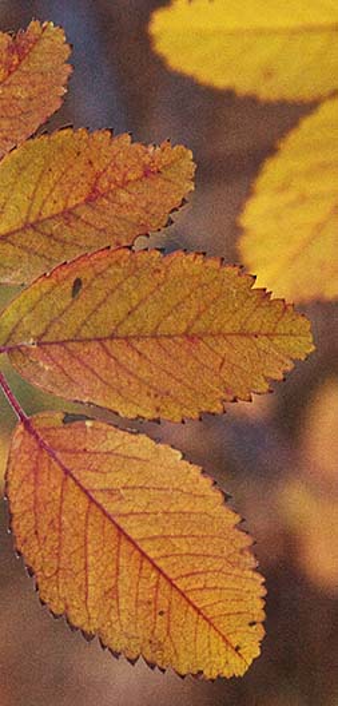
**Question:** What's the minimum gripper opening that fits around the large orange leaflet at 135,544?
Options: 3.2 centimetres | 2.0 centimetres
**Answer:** 2.0 centimetres

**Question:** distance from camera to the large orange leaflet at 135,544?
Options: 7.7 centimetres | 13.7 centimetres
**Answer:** 13.7 centimetres

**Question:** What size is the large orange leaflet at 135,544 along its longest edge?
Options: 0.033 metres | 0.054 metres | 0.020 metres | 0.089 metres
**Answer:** 0.033 metres

